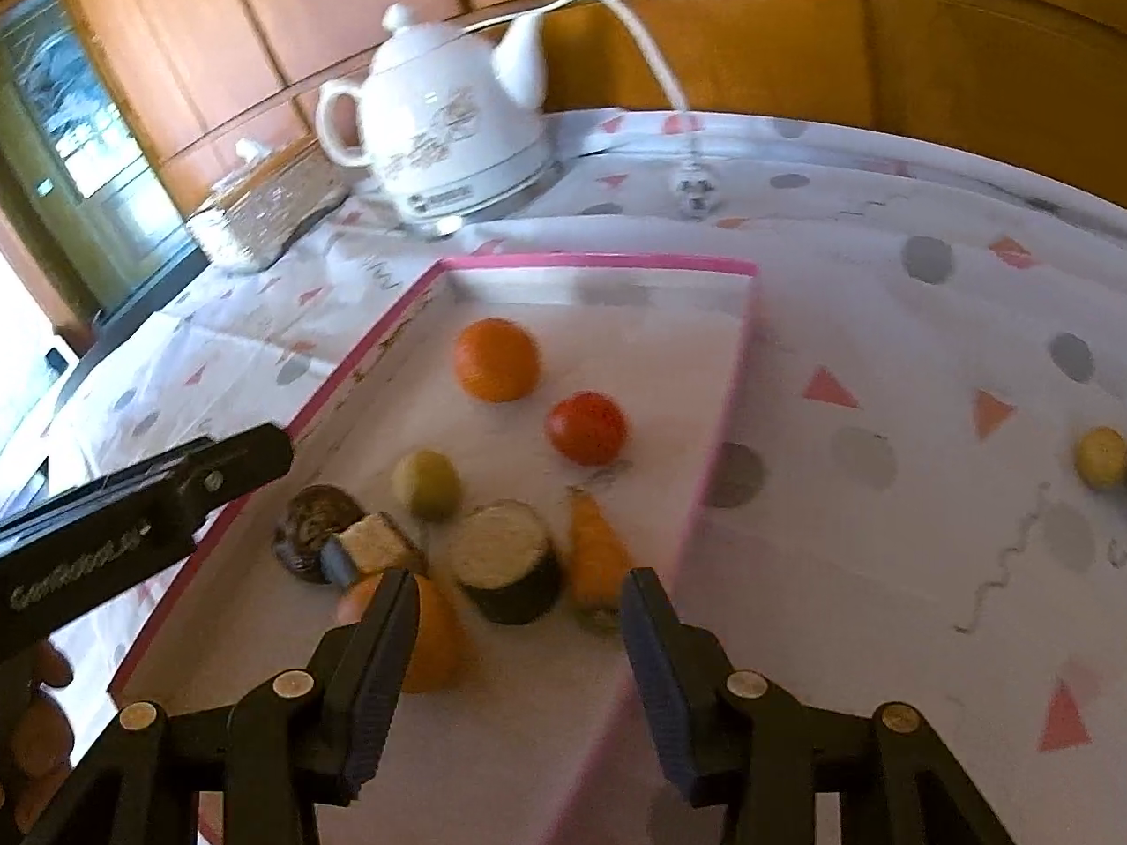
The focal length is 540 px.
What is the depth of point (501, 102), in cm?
35.6
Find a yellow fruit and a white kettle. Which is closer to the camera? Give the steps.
Yellow fruit: at (424, 478), depth ≈ 20.5 cm
White kettle: at (449, 111), depth ≈ 34.6 cm
Comparison: 20.5 < 34.6
Closer: yellow fruit
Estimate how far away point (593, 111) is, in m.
0.433
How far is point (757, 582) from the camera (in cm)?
16.0
